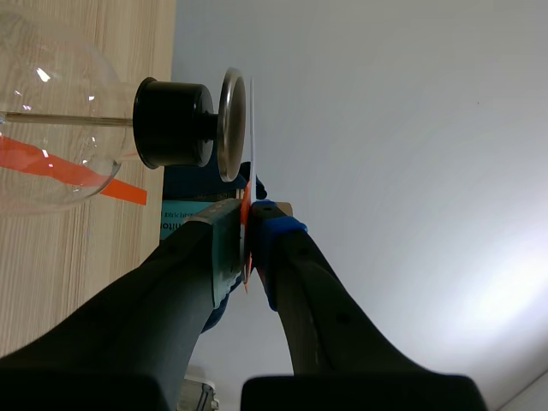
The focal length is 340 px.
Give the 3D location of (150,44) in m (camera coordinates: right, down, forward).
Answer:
(-0.170, -0.211, 0.438)

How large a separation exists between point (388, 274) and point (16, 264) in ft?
4.32

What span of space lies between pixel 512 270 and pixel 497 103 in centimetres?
74.4

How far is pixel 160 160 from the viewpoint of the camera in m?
0.14

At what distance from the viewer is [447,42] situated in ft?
2.73

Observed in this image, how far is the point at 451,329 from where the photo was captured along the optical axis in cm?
158.5

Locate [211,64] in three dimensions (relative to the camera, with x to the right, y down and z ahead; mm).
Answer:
(-177, -362, 868)

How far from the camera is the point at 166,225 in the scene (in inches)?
22.21

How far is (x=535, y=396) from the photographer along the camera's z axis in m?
1.85

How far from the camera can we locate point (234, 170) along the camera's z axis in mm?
150

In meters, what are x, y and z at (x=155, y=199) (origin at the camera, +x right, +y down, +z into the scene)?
(-0.175, -0.006, 0.474)

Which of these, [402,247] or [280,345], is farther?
[280,345]

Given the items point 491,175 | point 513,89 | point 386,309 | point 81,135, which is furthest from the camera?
point 386,309

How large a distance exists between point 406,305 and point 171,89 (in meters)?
1.56

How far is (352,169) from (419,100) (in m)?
0.27

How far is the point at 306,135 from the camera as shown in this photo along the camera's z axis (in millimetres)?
987

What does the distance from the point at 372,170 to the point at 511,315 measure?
1.07m

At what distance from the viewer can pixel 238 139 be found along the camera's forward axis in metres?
0.15

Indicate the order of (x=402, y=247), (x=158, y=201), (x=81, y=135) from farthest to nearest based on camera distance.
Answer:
1. (x=402, y=247)
2. (x=158, y=201)
3. (x=81, y=135)

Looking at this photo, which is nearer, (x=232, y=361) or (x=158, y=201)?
(x=158, y=201)

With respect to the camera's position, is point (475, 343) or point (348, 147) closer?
point (348, 147)

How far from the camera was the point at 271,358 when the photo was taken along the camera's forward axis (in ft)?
5.75

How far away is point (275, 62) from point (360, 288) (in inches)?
38.63
